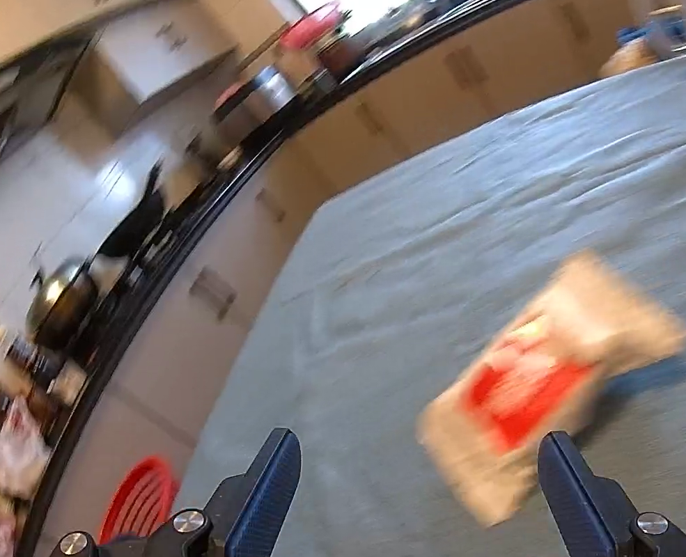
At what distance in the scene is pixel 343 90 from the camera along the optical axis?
144.2 centimetres

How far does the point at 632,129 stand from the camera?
0.993 ft

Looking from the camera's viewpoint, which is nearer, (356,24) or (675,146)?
(675,146)

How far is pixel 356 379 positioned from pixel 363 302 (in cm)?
8.9

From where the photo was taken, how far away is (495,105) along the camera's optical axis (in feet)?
4.242

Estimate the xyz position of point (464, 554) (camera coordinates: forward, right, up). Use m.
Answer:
(0.161, 0.052, -0.128)

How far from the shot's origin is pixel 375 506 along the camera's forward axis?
21.6 cm

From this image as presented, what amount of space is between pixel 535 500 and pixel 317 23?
1894 millimetres

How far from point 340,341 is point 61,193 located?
5.115 ft

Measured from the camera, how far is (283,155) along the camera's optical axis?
1585 millimetres

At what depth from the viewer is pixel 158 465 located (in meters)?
0.441

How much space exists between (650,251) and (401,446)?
19.5 cm

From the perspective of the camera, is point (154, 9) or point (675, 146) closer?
point (675, 146)

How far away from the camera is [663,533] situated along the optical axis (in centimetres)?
5.3

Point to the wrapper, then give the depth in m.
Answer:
(548, 379), 0.166 m

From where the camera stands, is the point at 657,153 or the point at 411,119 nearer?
the point at 657,153

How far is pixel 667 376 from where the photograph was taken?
154mm

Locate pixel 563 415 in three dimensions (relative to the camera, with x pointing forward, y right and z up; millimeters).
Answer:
(158, 93, -58)
